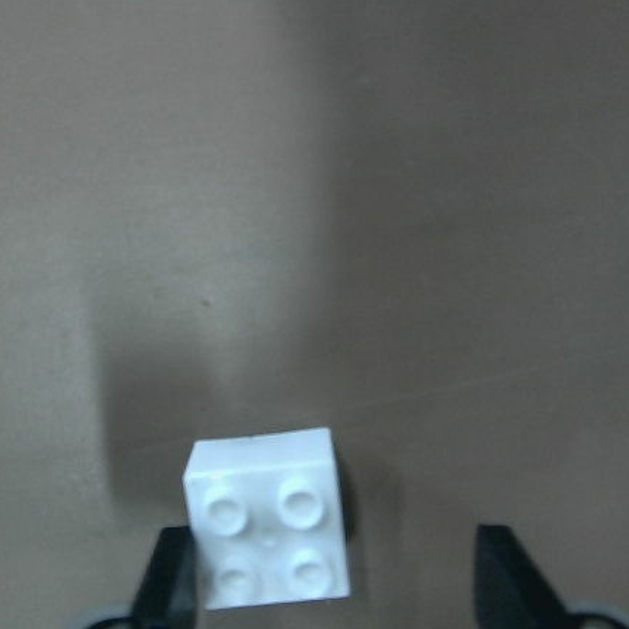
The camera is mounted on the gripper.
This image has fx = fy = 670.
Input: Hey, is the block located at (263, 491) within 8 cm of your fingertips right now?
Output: Yes.
